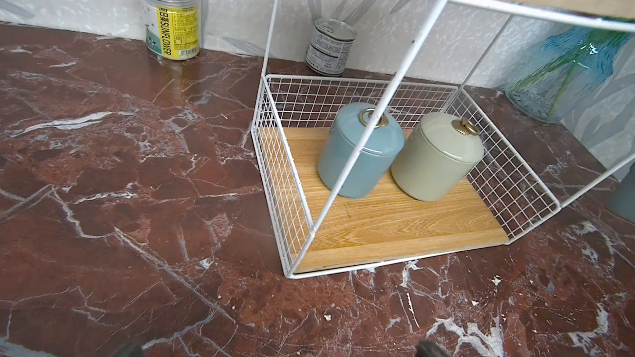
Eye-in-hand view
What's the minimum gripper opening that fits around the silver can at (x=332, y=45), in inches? 2.6 in
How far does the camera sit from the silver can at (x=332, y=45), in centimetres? 48.7 cm
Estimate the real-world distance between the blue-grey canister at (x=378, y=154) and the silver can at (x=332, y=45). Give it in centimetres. 27.1 cm
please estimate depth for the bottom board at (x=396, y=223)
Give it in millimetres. 345 mm
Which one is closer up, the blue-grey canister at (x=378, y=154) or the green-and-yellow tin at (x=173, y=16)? the blue-grey canister
